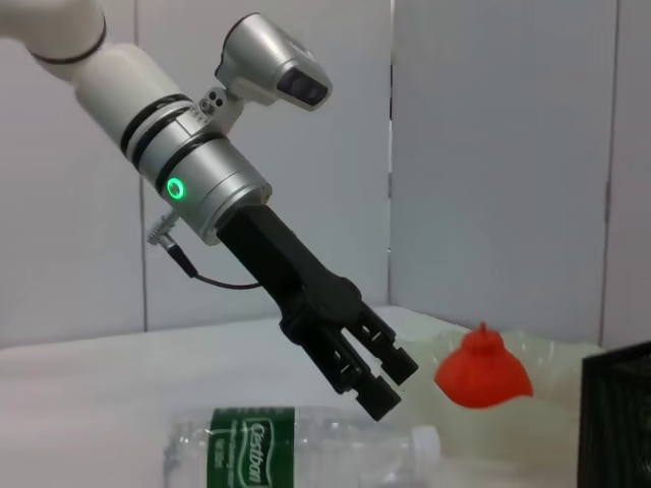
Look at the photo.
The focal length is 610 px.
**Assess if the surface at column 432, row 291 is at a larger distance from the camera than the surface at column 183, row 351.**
yes

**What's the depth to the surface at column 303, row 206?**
97.7 centimetres

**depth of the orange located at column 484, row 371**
51.4 centimetres

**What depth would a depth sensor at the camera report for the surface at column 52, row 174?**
80.6 centimetres

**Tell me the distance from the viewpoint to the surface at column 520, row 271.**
81.7 centimetres

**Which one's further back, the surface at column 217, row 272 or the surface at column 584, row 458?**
the surface at column 217, row 272

